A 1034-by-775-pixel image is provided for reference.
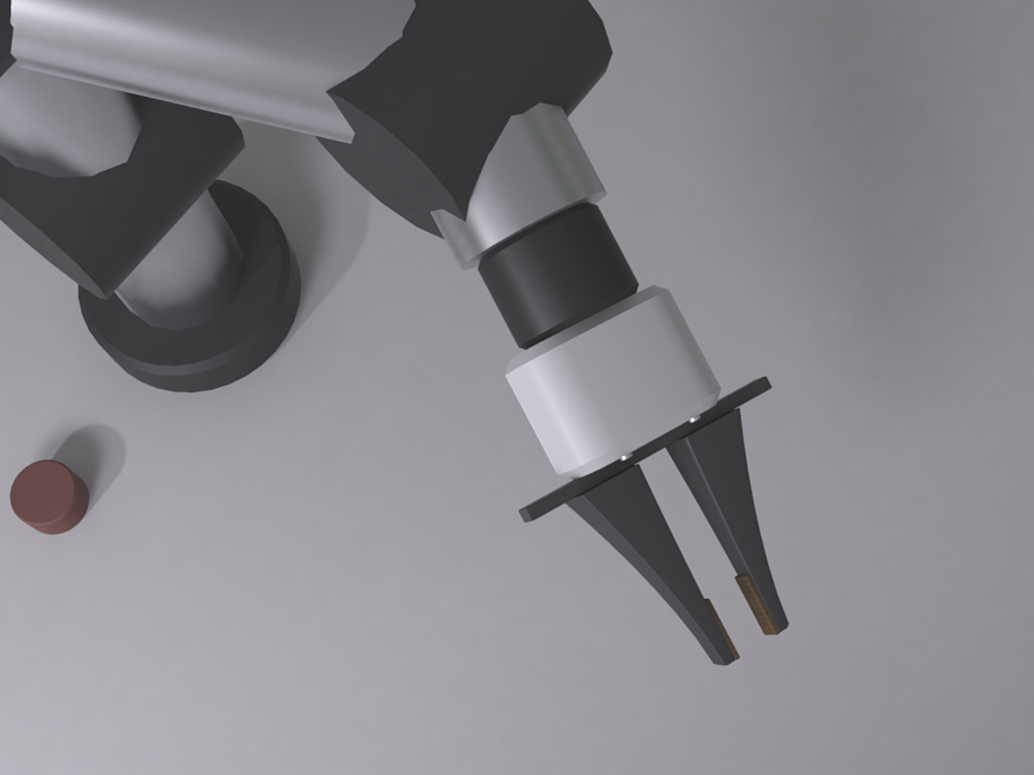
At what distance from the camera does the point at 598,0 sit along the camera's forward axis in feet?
2.94

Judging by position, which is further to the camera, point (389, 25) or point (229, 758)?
point (229, 758)

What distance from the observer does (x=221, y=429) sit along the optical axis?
2.699 ft

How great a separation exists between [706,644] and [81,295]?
0.40m

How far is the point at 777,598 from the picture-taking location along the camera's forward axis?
62.4 centimetres

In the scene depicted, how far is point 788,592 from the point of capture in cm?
76.9

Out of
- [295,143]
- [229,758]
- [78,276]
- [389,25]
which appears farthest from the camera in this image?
[295,143]

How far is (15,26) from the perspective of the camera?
0.55 meters

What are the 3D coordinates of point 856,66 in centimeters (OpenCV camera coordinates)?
(19.4, -18.3, 86.7)

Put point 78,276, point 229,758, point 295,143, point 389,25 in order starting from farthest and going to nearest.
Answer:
1. point 295,143
2. point 229,758
3. point 78,276
4. point 389,25

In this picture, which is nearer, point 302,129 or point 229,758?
point 302,129

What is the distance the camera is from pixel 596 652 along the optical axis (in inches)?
30.16

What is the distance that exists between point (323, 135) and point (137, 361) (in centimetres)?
24.3

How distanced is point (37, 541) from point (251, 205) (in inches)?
8.41

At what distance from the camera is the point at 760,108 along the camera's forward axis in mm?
862

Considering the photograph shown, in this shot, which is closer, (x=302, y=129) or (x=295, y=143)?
(x=302, y=129)

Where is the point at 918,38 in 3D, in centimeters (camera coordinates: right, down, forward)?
(23.1, -20.0, 87.0)

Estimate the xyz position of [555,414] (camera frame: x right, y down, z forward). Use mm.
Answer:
(15, 11, 600)

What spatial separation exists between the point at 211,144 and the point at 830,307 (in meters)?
0.34

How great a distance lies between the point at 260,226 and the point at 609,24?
0.786 ft

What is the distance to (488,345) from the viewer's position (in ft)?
2.71

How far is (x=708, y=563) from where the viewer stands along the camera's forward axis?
777mm

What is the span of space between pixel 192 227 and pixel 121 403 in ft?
0.47
